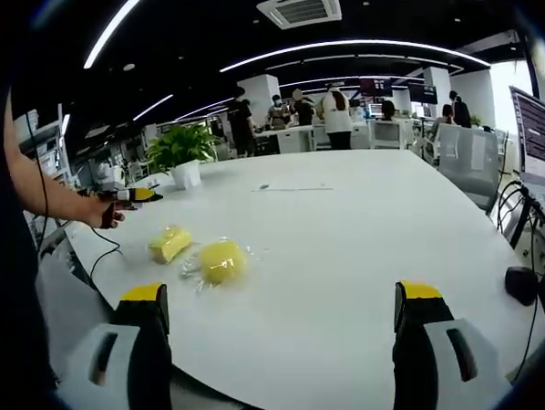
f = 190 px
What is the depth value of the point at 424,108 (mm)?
2233mm
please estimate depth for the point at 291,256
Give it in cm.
33.9cm
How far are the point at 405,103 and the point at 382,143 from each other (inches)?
182.8in
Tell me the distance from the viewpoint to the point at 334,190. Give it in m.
0.565m
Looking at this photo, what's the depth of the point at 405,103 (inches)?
181.8in
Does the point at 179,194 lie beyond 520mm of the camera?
Yes
